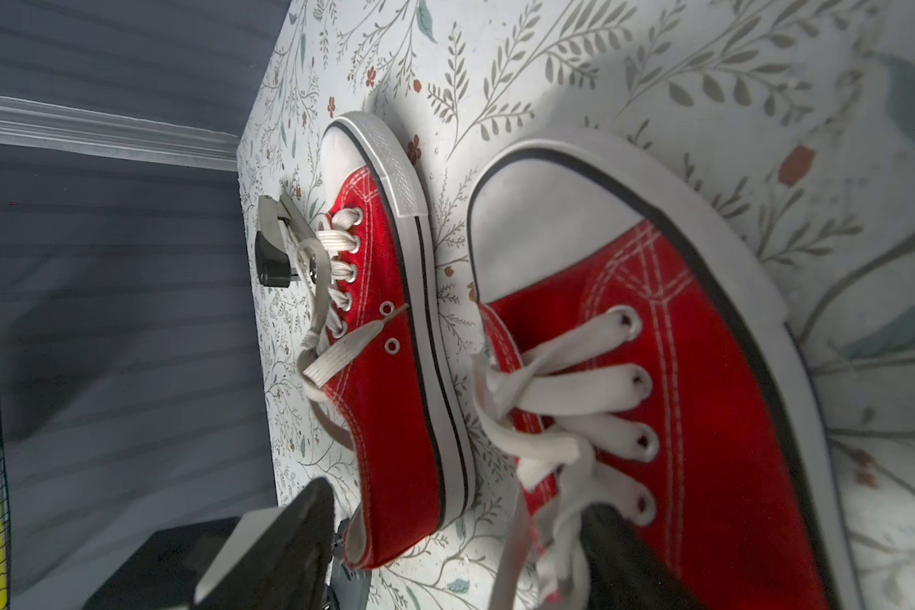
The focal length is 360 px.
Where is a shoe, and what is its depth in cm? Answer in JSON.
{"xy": [369, 362], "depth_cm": 19.0}
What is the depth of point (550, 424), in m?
0.123
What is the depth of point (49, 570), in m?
0.465
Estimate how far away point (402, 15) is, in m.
0.238
